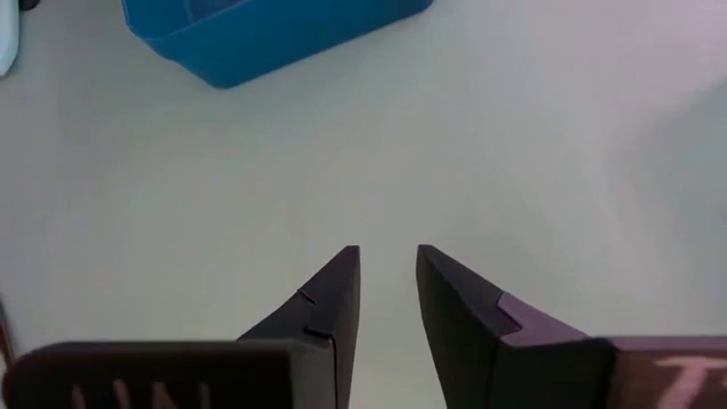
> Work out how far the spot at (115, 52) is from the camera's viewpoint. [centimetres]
26.6 cm from the camera.
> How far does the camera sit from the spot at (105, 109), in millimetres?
The depth is 256 mm.
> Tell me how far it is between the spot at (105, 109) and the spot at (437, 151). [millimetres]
About 229 mm, straight-line.
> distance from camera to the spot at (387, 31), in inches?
The camera is 9.6 in from the spot at (387, 31).
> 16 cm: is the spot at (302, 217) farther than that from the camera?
yes
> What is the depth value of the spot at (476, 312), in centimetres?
Roughly 6.8 cm from the viewpoint.
